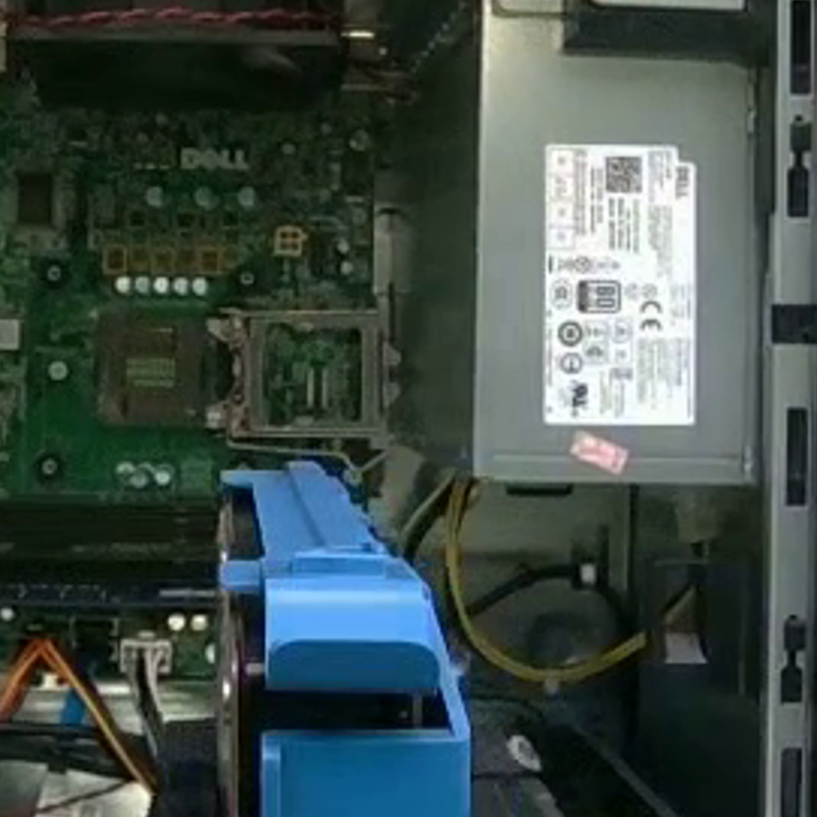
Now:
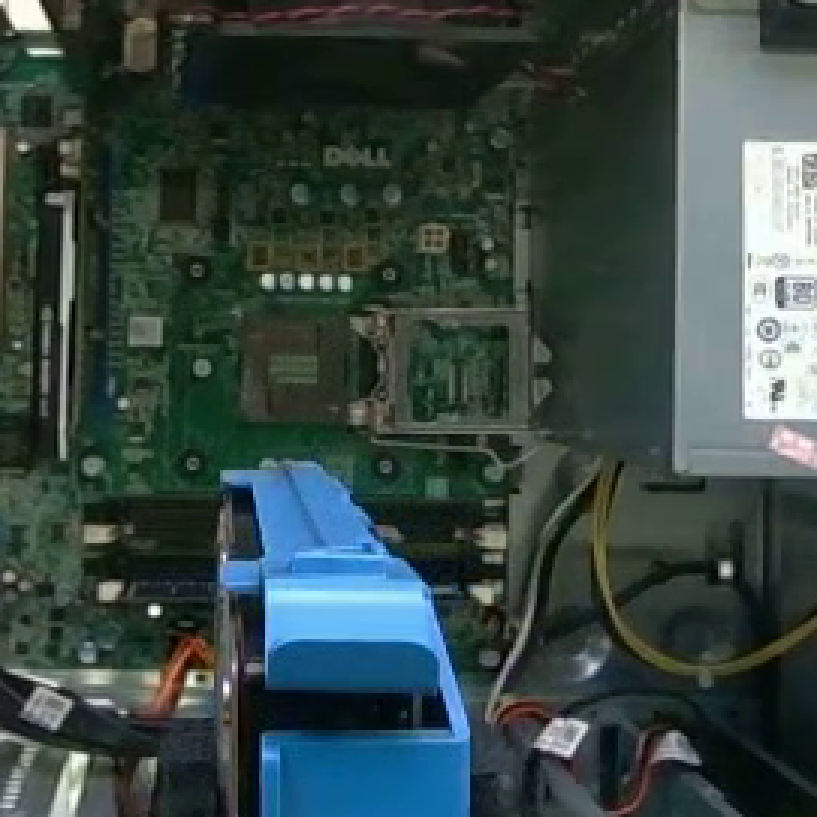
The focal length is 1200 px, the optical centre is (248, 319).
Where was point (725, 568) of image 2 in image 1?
[587, 572]
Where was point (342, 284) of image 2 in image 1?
[197, 287]
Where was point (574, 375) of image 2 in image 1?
[421, 378]
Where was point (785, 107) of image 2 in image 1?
[588, 109]
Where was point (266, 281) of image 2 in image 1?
[122, 285]
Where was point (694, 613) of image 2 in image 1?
[556, 618]
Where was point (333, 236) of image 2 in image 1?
[190, 239]
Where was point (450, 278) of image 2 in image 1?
[309, 281]
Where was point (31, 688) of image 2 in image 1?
out of view
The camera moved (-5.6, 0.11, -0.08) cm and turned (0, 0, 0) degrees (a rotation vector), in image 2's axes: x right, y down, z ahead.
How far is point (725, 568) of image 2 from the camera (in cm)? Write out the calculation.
Same point in image 1: (587, 572)
Lens distortion: small
With the camera's turn undone = (587, 572) rotated by (0, 0, 0) degrees = (587, 572)
Disparity in x = 587 - 725 = -138 px
Pixels from centre = 587 - 248 = 339 px
Depth = (focal length * move right - pixels from centre * move ahead) / disparity = (1200 * (-5.6) - 339 * (-0.08)) / (-138) = (-6720 - (-27.12)) / (-138) = -6692.88 / (-138) = 48.5 cm
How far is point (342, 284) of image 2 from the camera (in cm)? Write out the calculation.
Same point in image 1: (197, 287)
Lens distortion: small
With the camera's turn undone = (197, 287) rotated by (0, 0, 0) degrees = (197, 287)
Disparity in x = 197 - 342 = -145 px
Pixels from centre = 197 - 248 = -51 px
Depth = (focal length * move right - pixels from centre * move ahead) / disparity = (1200 * (-5.6) - (-51) * (-0.08)) / (-145) = (-6720 - 4.08) / (-145) = -6724.08 / (-145) = 46.4 cm
